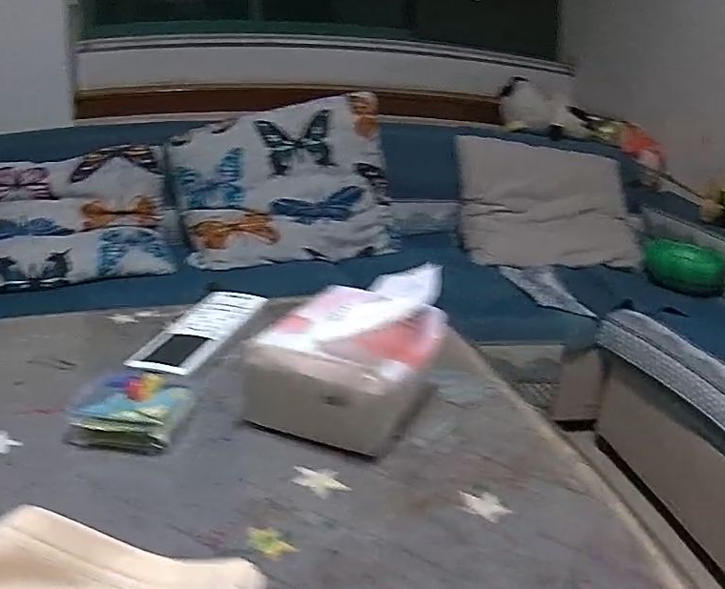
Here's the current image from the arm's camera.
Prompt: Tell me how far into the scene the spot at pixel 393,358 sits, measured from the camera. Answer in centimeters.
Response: 41.2 cm

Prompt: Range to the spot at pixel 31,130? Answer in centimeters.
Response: 198.2 cm

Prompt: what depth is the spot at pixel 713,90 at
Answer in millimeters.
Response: 2239 mm

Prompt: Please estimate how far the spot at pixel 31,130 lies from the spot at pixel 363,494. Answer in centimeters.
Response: 200.1 cm

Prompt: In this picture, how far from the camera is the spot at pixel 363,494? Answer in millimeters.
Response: 361 mm

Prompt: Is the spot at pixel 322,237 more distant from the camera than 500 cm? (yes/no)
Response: No

